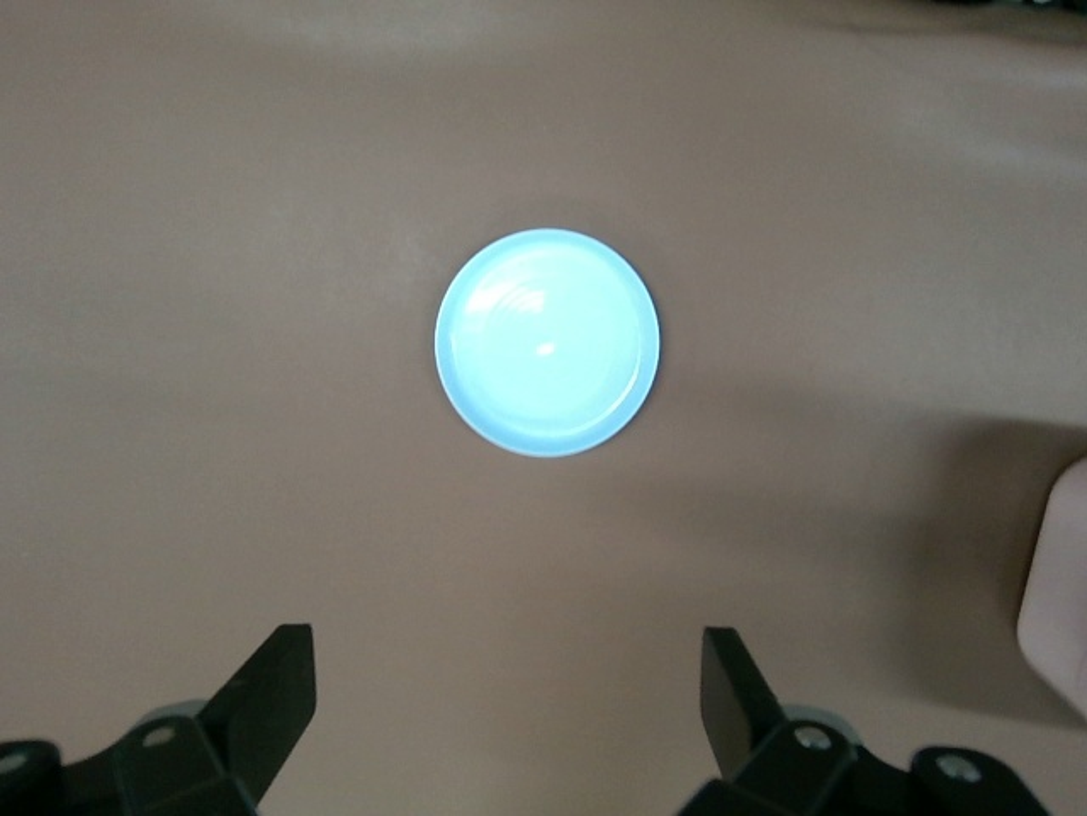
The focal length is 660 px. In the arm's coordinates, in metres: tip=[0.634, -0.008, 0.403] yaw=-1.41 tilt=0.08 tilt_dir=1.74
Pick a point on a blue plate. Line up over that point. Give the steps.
Blue plate: at (547, 342)
Going straight down, the gripper lands at: (573, 447)
Offset right in the image ~ -0.020 m
Offset up in the image ~ 0.088 m
Image right, in the arm's axes = (cos(yaw), sin(yaw)) = (cos(-1.41), sin(-1.41)) = (0.160, -0.987)
Image up, in the arm's axes = (-sin(yaw), cos(yaw)) = (0.987, 0.160)
Move = offset right * image right + offset up * image up = -0.020 * (0.160, -0.987) + 0.088 * (0.987, 0.160) = (0.084, 0.034) m
Target = tip + move = (0.634, -0.008) + (0.084, 0.034) = (0.718, 0.026) m
Distance to move = sqrt(0.084**2 + 0.034**2) = 0.091 m
Lined up to begin with (within 0.02 m)? 0.091 >= 0.02, so no
